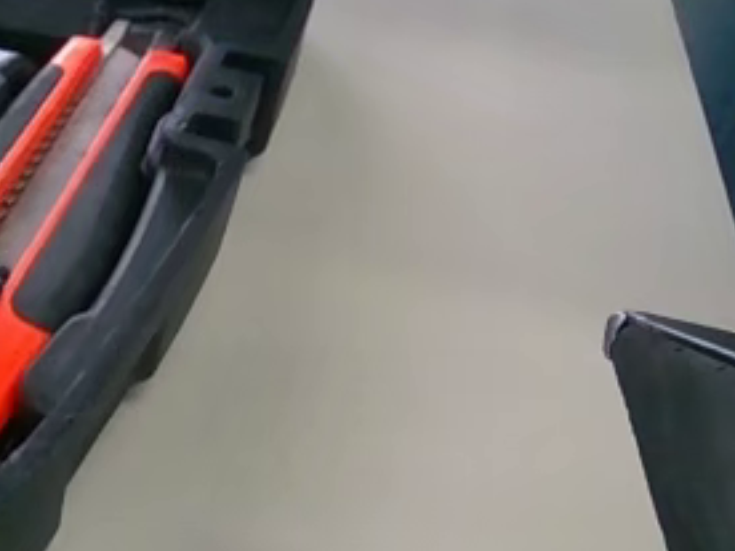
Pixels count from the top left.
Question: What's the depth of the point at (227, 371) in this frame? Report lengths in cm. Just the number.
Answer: 18.0

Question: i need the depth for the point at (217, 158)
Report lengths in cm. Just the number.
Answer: 19.1

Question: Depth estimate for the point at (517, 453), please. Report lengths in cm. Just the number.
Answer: 17.6

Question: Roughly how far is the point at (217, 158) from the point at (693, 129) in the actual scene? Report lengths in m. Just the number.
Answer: 0.138

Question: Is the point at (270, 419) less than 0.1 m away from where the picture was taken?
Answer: No.

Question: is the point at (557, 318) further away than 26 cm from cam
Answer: No.

